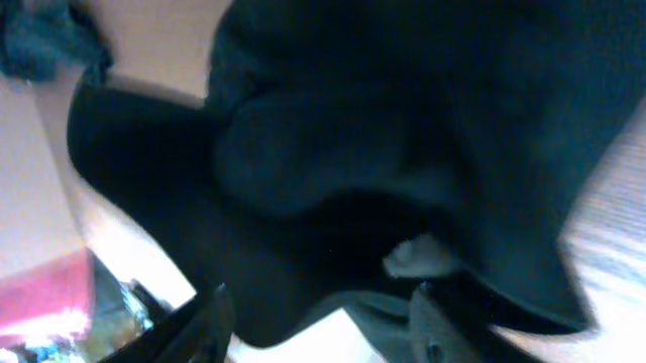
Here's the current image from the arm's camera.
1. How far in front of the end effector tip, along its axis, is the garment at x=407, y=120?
7.9cm or so.
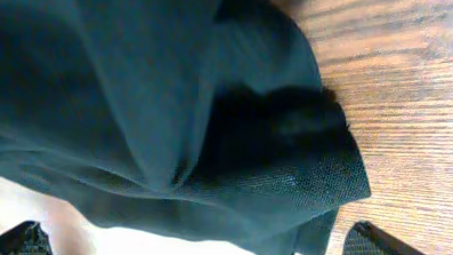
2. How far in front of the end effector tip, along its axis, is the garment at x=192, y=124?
4.9cm or so.
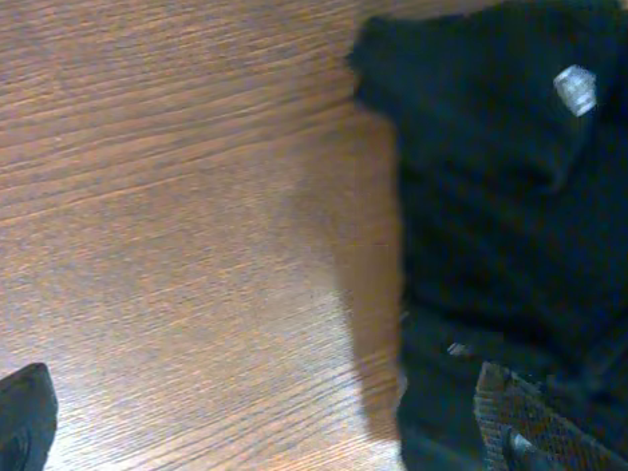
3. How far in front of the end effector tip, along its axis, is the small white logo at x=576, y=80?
14.0cm or so.
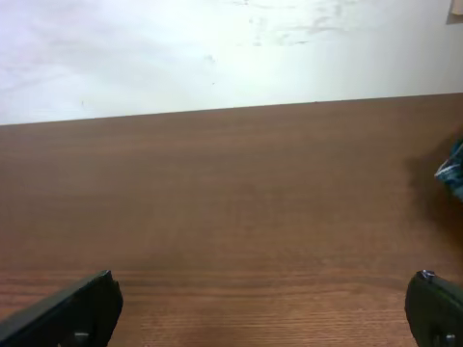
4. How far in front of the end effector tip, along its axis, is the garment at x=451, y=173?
22.7cm or so.
